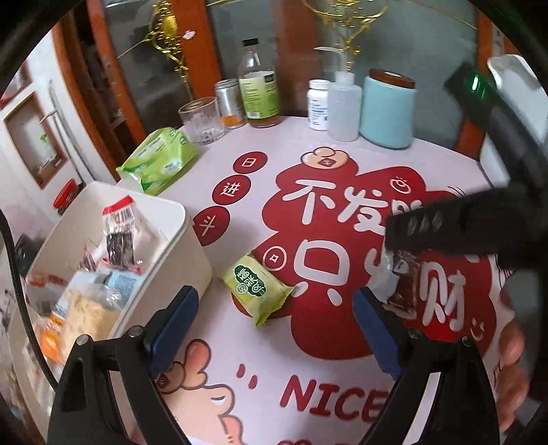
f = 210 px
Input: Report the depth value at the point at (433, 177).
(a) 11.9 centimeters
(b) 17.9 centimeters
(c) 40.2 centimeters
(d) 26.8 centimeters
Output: (d) 26.8 centimeters
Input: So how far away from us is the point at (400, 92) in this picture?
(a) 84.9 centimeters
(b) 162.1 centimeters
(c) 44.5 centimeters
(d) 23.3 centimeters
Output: (d) 23.3 centimeters
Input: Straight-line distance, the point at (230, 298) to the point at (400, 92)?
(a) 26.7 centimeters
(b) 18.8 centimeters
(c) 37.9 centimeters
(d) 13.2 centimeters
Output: (c) 37.9 centimeters
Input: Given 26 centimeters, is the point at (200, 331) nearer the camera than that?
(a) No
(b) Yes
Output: (b) Yes
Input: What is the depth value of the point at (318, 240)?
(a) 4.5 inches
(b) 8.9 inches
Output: (b) 8.9 inches
